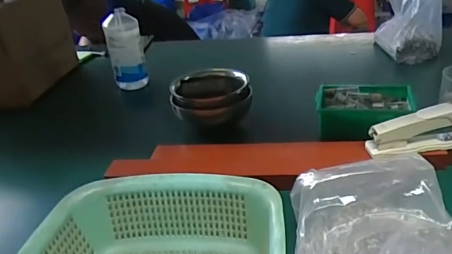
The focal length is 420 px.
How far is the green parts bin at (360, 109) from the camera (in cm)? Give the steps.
Opposite edges: (316, 109), (416, 109)
True size ≈ 15.9 cm
Size in the image = 416 - 316 = 100 px
Distance from the camera = focal length × true size / size in the image = 420 × 15.9 / 100 = 66.8 cm
